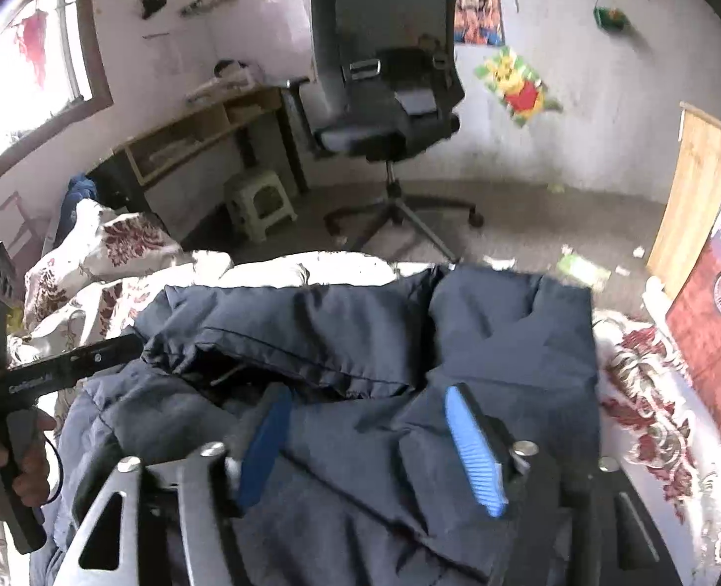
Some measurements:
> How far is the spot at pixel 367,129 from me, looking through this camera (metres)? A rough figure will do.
0.72
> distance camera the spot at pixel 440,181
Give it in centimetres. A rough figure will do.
157
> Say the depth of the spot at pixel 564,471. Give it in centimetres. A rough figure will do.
6
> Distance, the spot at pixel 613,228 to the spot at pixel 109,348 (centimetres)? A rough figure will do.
168
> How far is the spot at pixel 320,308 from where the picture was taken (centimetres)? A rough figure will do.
22
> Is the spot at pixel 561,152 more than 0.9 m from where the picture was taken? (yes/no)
Yes
